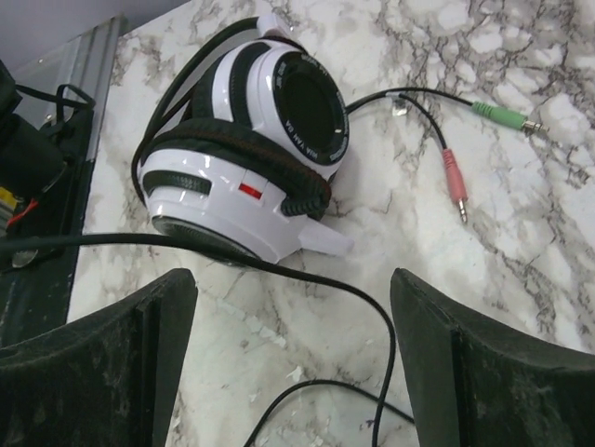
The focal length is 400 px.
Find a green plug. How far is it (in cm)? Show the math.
Position in the image: (501, 115)
Edges: (472, 106), (546, 130)
Apparent span = √((546 - 472)² + (130 - 106)²) = 78 px
Real span ≈ 4.5 cm
Distance from the camera = focal length × real span / apparent span = 400 × 4.5 / 78 = 23.1 cm
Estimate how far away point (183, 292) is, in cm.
13.6
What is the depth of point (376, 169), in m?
0.269
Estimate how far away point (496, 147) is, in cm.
24.4
